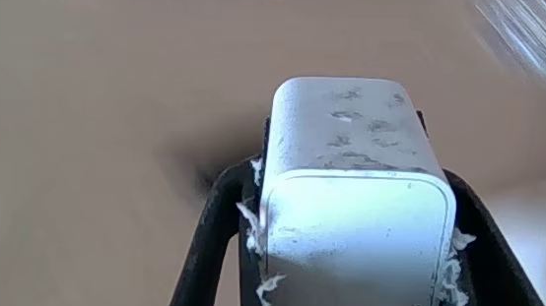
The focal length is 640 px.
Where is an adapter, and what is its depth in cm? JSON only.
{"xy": [349, 261], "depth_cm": 10.2}
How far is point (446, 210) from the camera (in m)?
0.099
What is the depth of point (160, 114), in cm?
31.0
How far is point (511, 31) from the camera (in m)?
0.365
